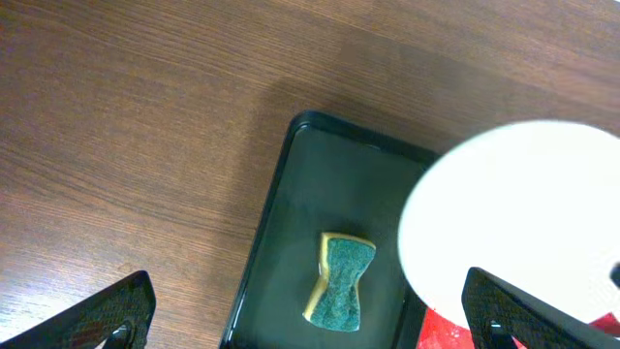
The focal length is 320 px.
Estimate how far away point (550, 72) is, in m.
0.396
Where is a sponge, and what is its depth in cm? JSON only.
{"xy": [341, 282], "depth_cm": 31.5}
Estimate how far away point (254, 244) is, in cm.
31.2
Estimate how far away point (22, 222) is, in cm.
31.1
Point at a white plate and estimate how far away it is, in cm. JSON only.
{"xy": [513, 213], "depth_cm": 24.0}
